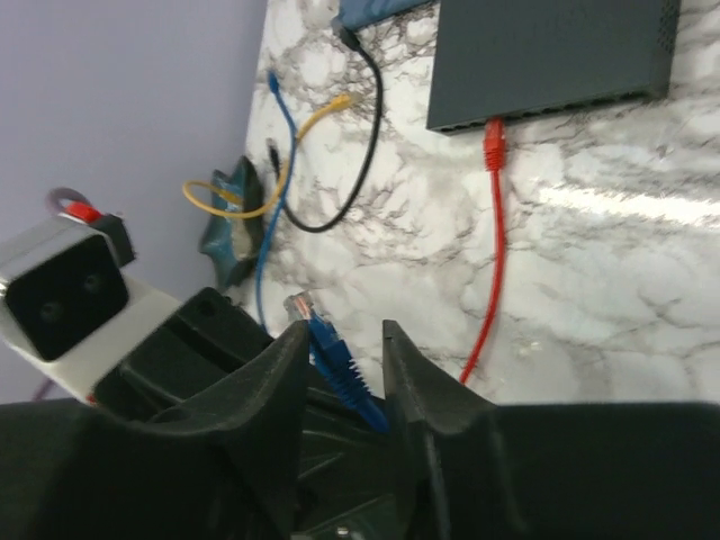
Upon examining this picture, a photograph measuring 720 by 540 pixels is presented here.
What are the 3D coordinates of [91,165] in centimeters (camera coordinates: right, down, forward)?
(-38.7, -15.2, 62.4)

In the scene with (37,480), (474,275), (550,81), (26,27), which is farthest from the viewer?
(26,27)

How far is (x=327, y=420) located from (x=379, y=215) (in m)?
0.290

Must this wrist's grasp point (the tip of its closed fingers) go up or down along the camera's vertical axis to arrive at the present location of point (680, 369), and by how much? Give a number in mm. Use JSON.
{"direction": "down", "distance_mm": 30}

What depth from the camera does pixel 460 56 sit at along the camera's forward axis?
0.317m

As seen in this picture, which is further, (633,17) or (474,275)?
(474,275)

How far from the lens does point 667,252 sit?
229mm

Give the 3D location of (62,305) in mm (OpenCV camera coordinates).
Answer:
(-114, 13, 166)

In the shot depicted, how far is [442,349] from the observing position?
351 millimetres

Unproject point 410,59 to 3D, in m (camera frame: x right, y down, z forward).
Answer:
(0.043, -0.193, 0.398)

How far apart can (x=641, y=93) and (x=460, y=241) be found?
5.88 inches

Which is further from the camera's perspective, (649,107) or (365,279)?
(365,279)

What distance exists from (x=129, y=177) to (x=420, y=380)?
27.16 inches

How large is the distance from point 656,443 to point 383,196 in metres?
0.398

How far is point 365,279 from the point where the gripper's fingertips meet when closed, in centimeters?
28.9

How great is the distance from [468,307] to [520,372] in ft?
0.201

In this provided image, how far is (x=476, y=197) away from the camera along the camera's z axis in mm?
331

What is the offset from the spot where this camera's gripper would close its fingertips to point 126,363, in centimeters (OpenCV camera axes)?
(-8.0, 1.4, 1.0)

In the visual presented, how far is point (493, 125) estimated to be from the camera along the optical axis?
0.302 metres

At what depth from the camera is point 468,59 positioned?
310 millimetres

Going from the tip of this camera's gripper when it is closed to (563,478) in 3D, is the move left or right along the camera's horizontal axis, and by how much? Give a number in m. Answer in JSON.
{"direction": "right", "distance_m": 0.020}

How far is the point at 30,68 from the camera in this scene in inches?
22.00

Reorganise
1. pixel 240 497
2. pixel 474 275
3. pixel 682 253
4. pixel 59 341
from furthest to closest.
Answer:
pixel 474 275 → pixel 682 253 → pixel 59 341 → pixel 240 497

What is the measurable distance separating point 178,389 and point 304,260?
381mm

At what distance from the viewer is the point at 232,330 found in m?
0.184

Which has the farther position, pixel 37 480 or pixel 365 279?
pixel 365 279

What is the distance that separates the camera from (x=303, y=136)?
21.80 inches
